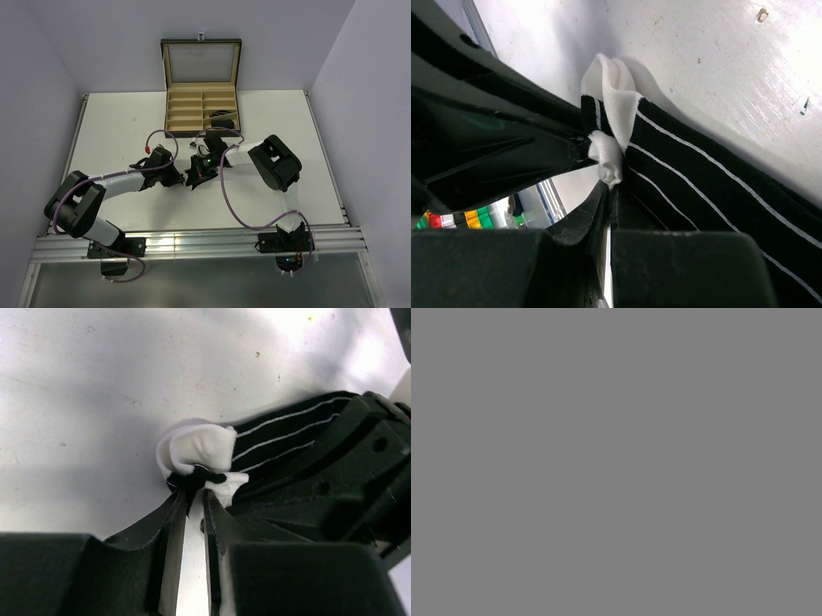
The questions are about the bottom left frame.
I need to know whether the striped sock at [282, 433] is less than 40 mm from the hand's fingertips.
no

